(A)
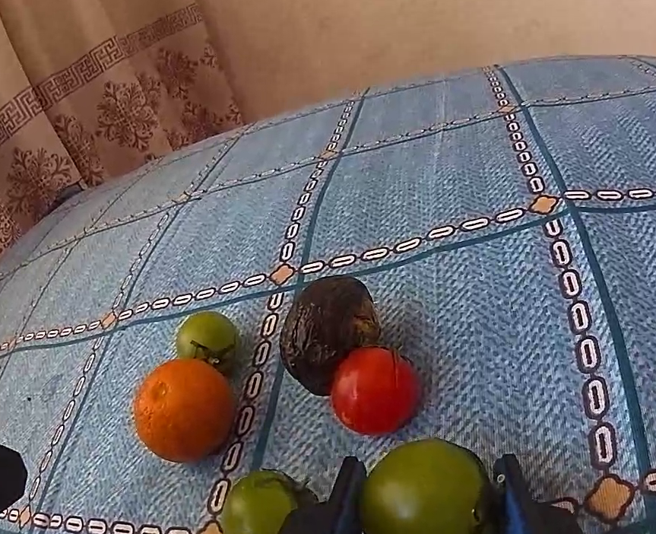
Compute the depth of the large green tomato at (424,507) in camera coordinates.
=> Depth: 3.6 inches.
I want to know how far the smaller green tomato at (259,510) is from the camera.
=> That's 4.4 inches.
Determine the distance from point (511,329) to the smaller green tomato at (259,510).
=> Roughly 4.0 inches in a straight line.
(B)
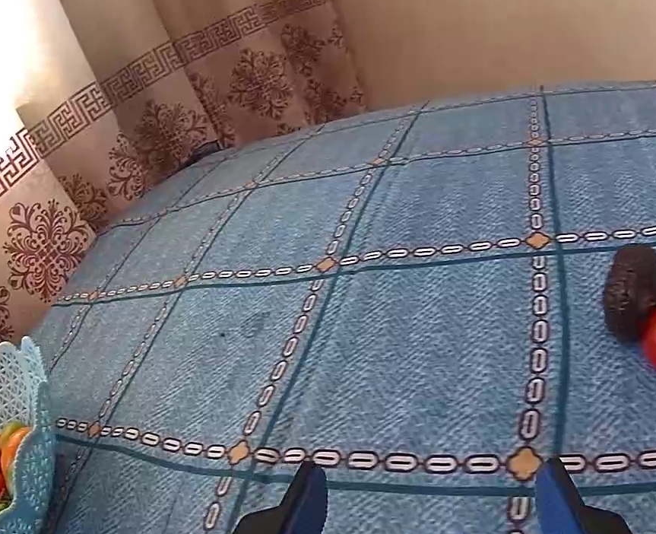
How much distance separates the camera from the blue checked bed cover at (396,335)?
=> It's about 8.7 inches away.
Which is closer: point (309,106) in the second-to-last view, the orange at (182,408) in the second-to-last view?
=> It's the orange at (182,408) in the second-to-last view.
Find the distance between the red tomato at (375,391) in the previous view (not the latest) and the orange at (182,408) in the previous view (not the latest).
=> About 2.7 inches, straight-line.
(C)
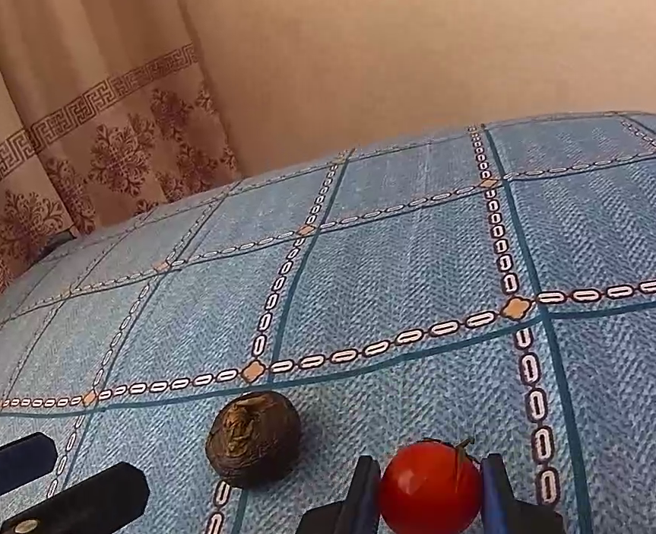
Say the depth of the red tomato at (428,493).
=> 4.0 inches.
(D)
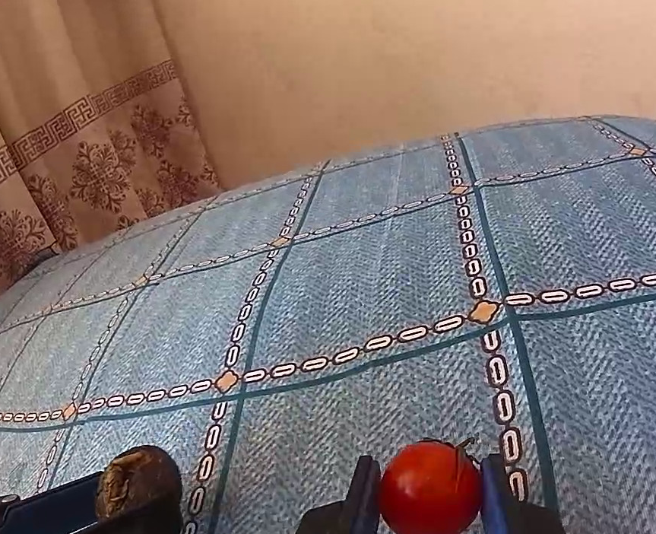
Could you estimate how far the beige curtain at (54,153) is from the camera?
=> I'd say 28.2 inches.
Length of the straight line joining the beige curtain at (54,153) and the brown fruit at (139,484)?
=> It comes to 30.2 inches.
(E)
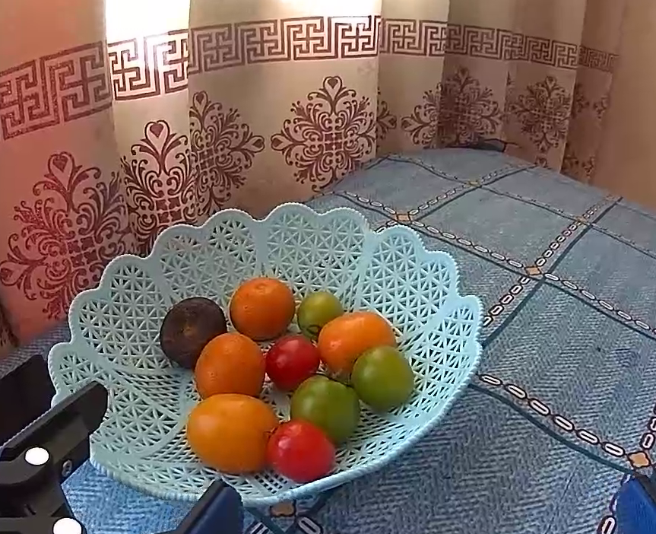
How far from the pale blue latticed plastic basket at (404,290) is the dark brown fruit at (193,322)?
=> That's roughly 4.9 inches.
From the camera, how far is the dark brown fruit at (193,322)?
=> Somewhere near 10.3 inches.
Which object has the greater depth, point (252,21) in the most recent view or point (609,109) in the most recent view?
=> That would be point (609,109) in the most recent view.
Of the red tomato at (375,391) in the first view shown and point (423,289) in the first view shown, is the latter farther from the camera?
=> Yes.
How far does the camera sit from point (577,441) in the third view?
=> 5.0 inches, roughly.
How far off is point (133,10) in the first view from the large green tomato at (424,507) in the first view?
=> Approximately 43.9 inches.
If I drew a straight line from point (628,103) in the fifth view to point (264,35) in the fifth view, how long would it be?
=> About 36.7 inches apart.
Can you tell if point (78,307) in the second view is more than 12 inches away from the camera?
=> Yes.
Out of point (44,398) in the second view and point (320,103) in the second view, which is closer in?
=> Point (44,398) in the second view is closer.
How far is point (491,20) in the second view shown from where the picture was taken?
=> Estimated at 35.8 inches.
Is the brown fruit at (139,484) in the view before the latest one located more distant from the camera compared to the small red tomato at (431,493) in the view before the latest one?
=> Yes.
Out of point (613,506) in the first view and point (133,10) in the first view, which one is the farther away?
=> Point (133,10) in the first view is more distant.
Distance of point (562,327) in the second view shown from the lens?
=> Depth: 7.2 inches.
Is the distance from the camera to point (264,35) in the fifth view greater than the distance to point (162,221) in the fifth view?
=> Yes.
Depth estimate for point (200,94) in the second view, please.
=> 27.9 inches, roughly.
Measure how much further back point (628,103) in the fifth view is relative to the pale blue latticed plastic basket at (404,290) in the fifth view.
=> Something like 26.2 inches.
